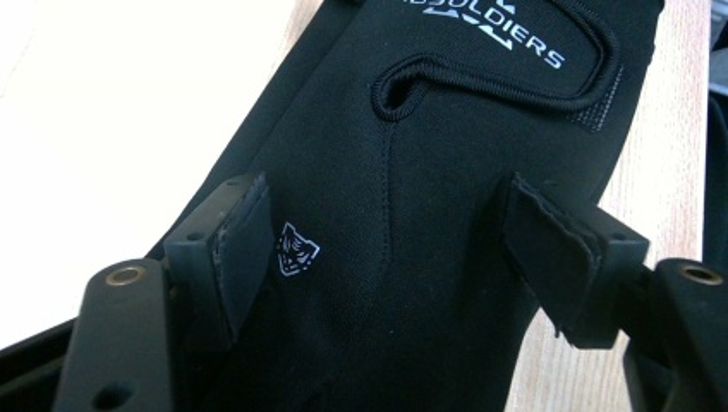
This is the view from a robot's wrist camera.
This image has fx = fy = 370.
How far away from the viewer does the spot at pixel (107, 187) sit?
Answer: 107mm
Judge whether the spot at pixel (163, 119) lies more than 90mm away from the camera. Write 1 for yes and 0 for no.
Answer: 1
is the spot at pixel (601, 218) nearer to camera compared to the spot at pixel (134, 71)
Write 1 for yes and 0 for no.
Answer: 1
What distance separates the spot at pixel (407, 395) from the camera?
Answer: 83mm
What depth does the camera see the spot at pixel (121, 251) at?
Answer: 104mm
